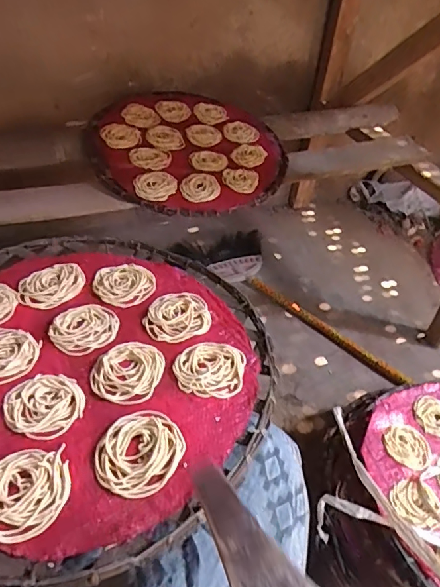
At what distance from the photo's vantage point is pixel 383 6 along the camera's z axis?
1241 millimetres

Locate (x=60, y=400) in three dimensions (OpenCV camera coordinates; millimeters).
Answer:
(-147, 99, 433)

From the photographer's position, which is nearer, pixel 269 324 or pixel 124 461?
pixel 124 461

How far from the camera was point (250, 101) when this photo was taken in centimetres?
135.5

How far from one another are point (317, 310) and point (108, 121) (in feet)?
2.148

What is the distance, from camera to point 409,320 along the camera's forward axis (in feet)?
3.823

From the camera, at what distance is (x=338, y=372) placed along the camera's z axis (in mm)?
1006

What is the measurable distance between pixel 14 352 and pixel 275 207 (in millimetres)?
1178

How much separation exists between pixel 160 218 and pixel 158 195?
559 mm

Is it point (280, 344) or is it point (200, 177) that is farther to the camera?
point (280, 344)

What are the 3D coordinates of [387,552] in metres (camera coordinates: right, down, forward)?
(0.224, 0.345, 0.626)

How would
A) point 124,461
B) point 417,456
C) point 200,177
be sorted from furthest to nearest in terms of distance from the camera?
point 200,177, point 417,456, point 124,461

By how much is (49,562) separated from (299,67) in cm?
130.7

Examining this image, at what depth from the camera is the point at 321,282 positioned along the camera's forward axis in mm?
1270

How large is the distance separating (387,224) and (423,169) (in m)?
0.482

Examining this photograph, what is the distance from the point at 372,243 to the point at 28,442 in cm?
123.4

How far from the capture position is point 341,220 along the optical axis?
1.530 metres

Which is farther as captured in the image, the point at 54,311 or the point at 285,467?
the point at 54,311

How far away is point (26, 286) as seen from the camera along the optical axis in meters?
0.547

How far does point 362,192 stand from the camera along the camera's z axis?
1602 millimetres

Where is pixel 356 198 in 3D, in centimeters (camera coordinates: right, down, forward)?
(46.6, -32.5, 160.4)

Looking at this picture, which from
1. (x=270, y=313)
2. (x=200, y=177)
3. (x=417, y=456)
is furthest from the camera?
(x=270, y=313)

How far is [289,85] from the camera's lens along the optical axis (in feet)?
4.369
